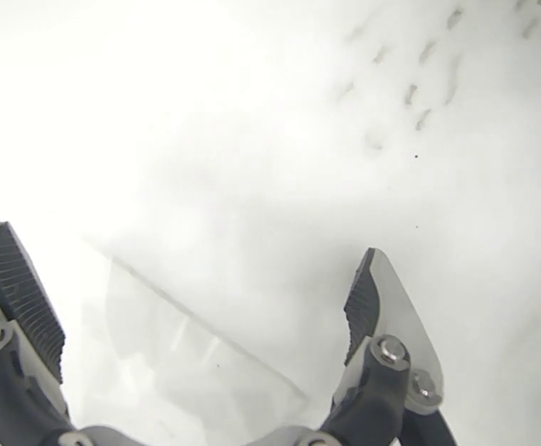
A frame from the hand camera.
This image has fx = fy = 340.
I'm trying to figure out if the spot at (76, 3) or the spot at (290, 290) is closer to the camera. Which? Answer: The spot at (290, 290) is closer to the camera.
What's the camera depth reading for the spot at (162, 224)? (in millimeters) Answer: It's 147 mm away.
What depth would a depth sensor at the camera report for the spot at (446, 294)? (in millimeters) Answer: Maybe 133 mm.
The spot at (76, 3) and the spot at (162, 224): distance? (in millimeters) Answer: They're about 127 mm apart.
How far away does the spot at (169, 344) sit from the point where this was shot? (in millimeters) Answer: 143 mm, roughly.
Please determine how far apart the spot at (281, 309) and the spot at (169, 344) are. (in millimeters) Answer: 52 mm or so.
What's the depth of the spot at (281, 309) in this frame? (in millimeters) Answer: Its depth is about 139 mm.
